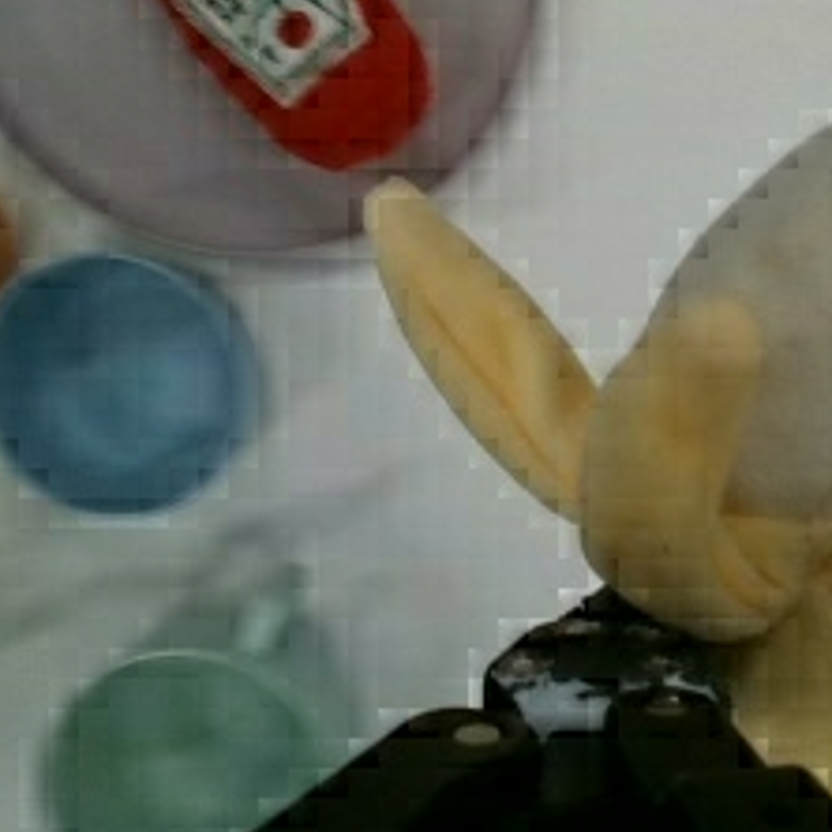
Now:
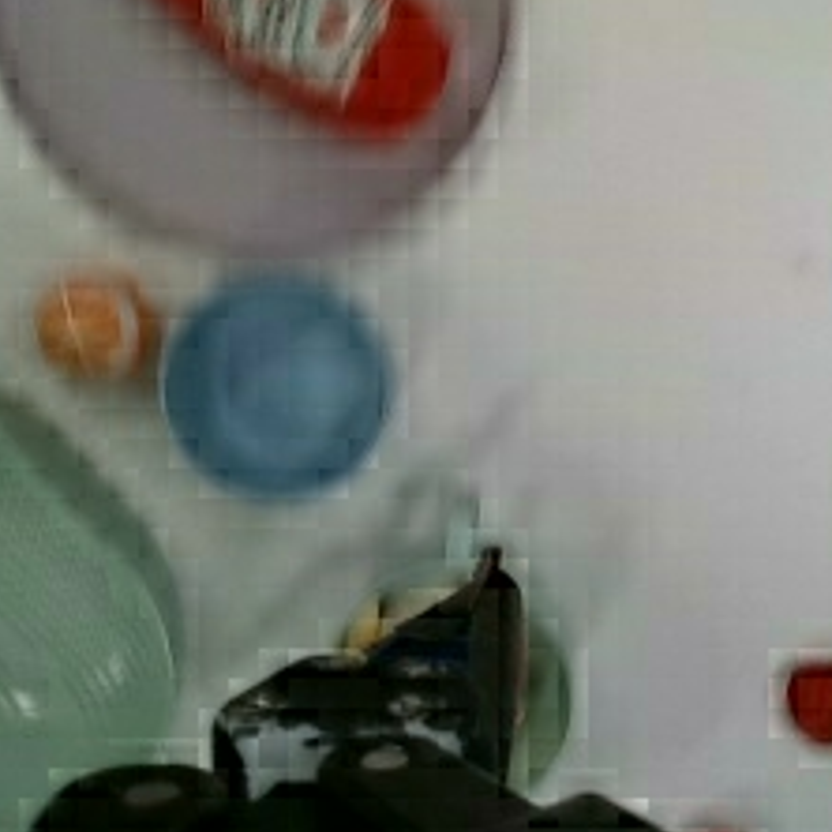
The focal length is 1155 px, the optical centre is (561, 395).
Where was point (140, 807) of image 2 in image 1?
on the gripper
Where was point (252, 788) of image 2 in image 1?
on the gripper
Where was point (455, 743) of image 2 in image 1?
on the gripper
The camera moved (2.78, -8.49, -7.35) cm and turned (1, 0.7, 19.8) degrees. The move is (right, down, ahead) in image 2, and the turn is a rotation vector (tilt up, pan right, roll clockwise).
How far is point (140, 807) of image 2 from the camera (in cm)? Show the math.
Match in image 1: it moves with the camera, so can't triangulate
Depth by eye ≈ 9.2 cm
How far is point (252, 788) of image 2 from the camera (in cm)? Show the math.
Match in image 1: it moves with the camera, so can't triangulate
Depth by eye ≈ 10.5 cm
